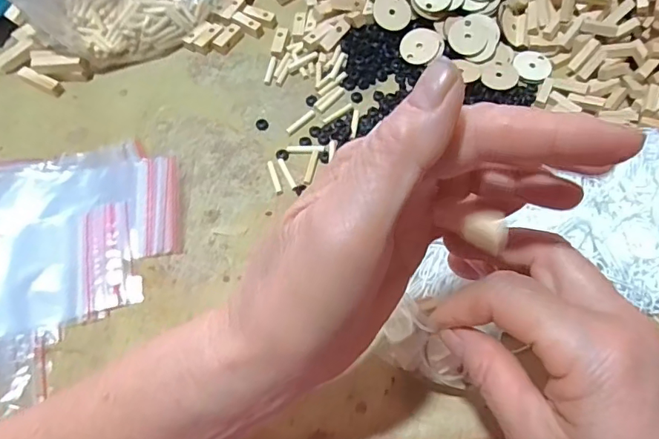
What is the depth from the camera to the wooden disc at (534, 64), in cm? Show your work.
Opposite edges: (512, 65), (552, 65)
Real span across the view ≈ 3.6 cm
Span in pixels = 552 − 512 = 40 px
Focal length ≈ 490 px
Distance from the camera = focal length × real span ÷ span in pixels = 490 × 3.6 ÷ 40 = 44.1 cm
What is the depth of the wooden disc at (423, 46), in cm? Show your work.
Opposite edges: (399, 46), (442, 46)
Real span across the view ≈ 3.8 cm
Span in pixels = 442 − 399 = 43 px
Distance from the camera = focal length × real span ÷ span in pixels = 490 × 3.8 ÷ 43 = 43.3 cm
